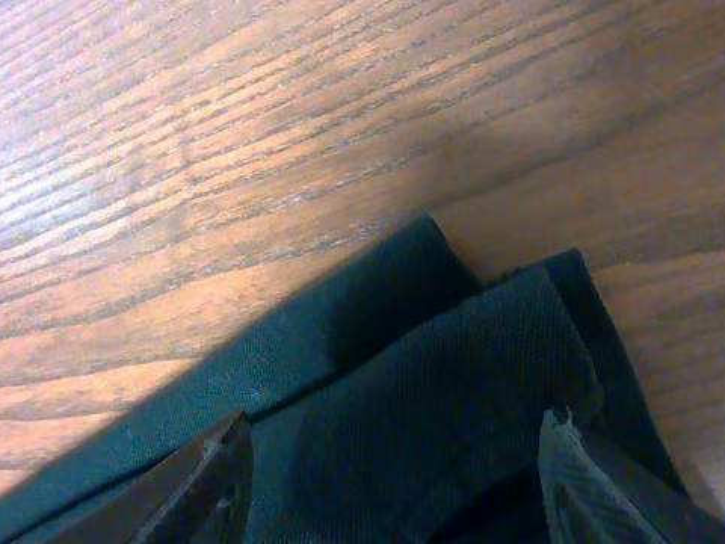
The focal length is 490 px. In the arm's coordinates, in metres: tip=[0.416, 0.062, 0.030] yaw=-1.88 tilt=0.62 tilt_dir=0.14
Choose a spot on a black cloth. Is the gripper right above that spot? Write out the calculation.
Black cloth: pixel (394, 380)
Spot straight below the gripper: (419, 428)
Offset right in the picture: about -0.006 m
Offset up in the picture: about 0.011 m
Picture right, in the arm's axes = (cos(yaw), sin(yaw)) = (cos(-1.88), sin(-1.88)) = (-0.304, -0.953)
Picture up, in the arm's axes = (-sin(yaw), cos(yaw)) = (0.953, -0.304)
Move = offset right * picture right + offset up * picture up = -0.006 * (-0.304, -0.953) + 0.011 * (0.953, -0.304) = (0.012, 0.002) m
New position = tip + move = (0.416, 0.062) + (0.012, 0.002) = (0.428, 0.064) m
Distance to move = sqrt(0.012^2 + 0.002^2) = 0.012 m
Lined up (within 0.02 m)? 0.012 < 0.02, so yes
